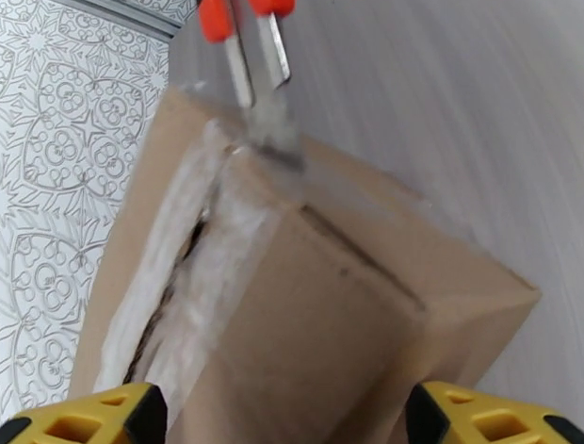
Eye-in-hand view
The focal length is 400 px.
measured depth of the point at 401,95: 26.0 cm
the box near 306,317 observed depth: 8.6 cm
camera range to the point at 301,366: 8.6 cm
